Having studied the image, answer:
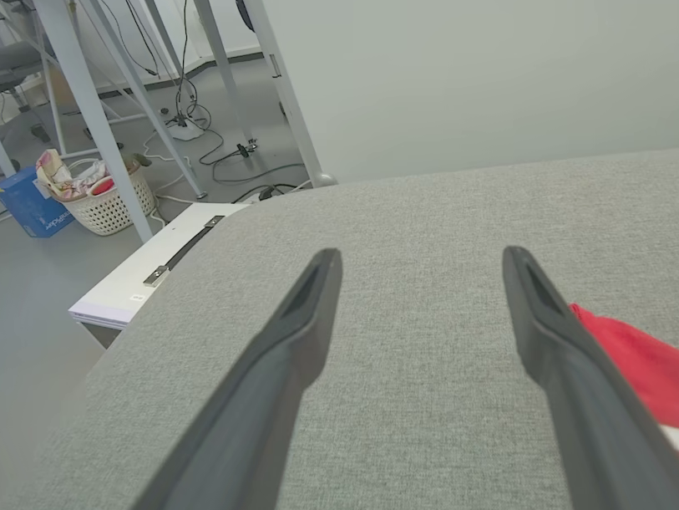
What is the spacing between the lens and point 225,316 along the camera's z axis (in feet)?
1.15

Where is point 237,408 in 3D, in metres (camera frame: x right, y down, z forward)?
(-0.016, 0.024, 0.068)

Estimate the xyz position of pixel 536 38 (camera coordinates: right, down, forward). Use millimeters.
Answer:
(258, -286, 486)

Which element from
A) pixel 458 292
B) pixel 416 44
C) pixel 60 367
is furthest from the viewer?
pixel 60 367

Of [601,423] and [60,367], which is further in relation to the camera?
[60,367]

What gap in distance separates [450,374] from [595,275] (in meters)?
0.12

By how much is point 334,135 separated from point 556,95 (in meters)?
0.36

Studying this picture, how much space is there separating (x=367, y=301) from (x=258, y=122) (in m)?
1.79

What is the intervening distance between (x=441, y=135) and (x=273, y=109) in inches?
61.57

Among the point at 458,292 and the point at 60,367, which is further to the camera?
the point at 60,367

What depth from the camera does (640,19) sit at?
0.43m

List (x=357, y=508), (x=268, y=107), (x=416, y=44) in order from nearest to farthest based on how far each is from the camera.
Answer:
(x=357, y=508)
(x=416, y=44)
(x=268, y=107)

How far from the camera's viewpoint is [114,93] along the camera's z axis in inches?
113.24

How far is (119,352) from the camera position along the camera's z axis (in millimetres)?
376

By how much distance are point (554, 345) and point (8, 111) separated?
318.4 centimetres

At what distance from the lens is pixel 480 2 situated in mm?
484

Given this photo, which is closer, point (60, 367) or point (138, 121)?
point (60, 367)

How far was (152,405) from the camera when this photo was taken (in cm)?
30.3

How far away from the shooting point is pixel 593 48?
0.47m

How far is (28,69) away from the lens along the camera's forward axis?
221.6cm

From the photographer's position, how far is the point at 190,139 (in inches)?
79.17

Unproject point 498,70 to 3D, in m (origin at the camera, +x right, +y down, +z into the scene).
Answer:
(0.221, -0.260, 0.530)

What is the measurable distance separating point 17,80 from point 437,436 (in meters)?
2.78
